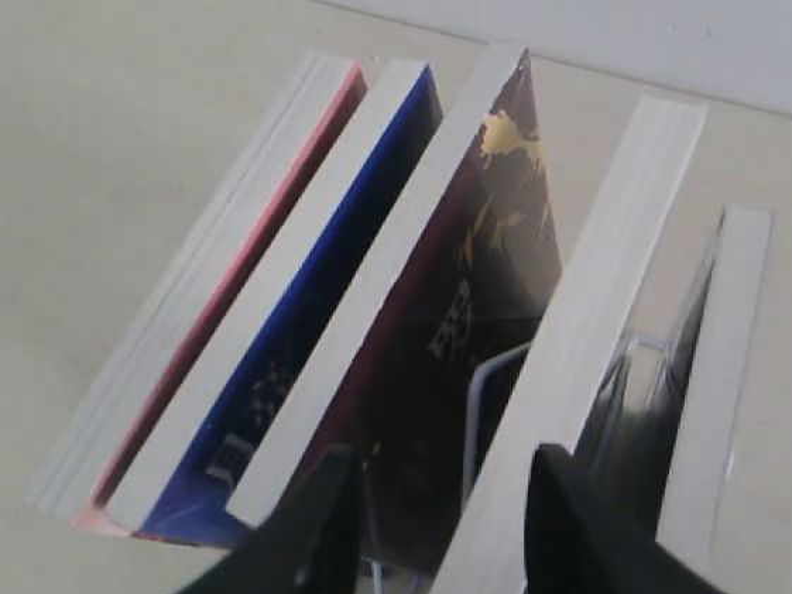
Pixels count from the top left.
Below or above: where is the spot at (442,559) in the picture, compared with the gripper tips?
below
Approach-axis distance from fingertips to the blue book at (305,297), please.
7.4 cm
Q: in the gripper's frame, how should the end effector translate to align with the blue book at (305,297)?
left: 3.7 cm, up: 1.0 cm
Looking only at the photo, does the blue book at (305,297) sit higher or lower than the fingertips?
higher
